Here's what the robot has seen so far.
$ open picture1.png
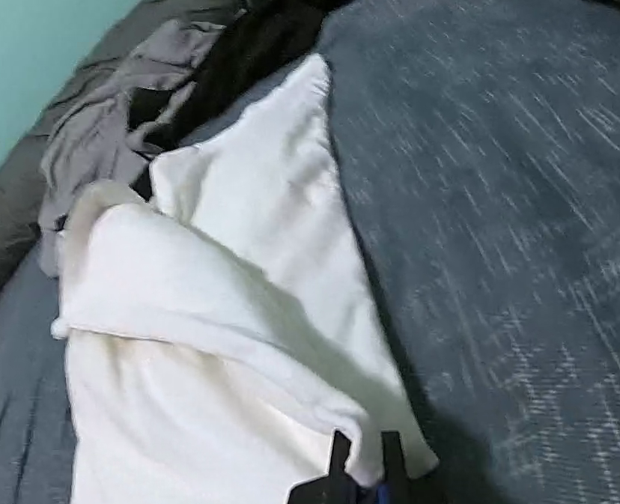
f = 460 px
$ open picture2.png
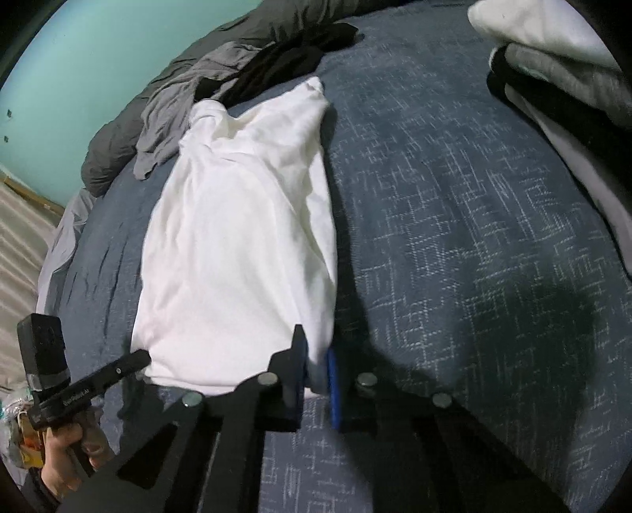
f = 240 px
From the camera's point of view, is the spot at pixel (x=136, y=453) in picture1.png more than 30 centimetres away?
no
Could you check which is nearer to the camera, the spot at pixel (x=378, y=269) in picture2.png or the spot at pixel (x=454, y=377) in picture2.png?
the spot at pixel (x=454, y=377) in picture2.png
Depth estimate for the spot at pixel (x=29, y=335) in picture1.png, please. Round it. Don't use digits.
fifty-nine centimetres
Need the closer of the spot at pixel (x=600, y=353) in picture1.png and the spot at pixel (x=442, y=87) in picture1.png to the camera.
the spot at pixel (x=600, y=353) in picture1.png
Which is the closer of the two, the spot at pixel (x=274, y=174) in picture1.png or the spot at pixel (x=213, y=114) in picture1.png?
the spot at pixel (x=274, y=174) in picture1.png
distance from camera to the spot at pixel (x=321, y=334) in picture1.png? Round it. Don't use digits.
seventeen centimetres
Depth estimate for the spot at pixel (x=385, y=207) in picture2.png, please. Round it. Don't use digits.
fourteen centimetres
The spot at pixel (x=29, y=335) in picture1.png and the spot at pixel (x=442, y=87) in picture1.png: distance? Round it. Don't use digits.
sixty-three centimetres
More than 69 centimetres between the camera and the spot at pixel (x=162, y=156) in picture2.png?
no
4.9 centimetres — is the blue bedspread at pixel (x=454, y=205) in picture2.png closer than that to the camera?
no
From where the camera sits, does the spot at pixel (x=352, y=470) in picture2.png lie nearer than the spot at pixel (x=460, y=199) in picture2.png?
yes
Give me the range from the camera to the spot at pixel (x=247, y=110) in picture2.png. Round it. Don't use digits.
thirty-two centimetres
